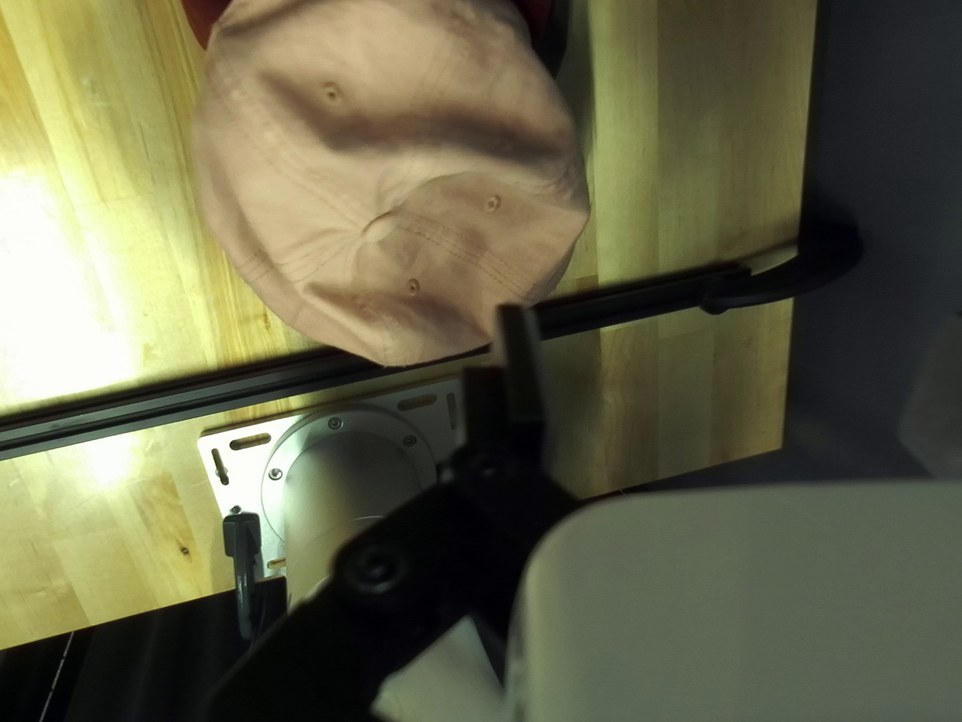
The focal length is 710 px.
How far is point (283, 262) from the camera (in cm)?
30.0
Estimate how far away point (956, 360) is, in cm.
13.5
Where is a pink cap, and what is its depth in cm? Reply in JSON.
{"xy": [390, 190], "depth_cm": 28.1}
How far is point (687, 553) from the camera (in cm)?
7.0
